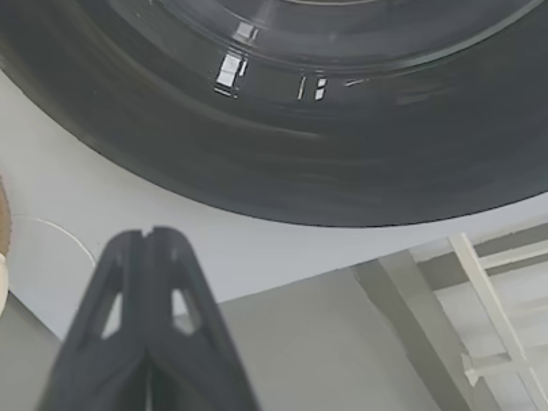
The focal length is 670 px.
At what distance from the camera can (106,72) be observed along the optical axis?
37.8 cm

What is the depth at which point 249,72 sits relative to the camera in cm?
39.2

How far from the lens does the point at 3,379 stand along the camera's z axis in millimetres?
591

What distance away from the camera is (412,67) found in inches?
15.05

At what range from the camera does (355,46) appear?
39.0 centimetres

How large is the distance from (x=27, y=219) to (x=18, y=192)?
0.095 feet

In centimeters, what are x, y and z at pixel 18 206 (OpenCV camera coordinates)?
(-20.1, 0.3, 50.3)

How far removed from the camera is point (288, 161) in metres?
0.407

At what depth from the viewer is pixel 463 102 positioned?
0.377 meters

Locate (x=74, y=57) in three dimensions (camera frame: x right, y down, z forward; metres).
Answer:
(-0.116, -0.085, 0.370)

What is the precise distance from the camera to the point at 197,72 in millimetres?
389

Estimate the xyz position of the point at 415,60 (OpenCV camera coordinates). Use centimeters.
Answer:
(7.9, -8.1, 38.2)

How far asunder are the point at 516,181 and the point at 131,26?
0.754 feet

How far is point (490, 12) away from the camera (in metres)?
0.367
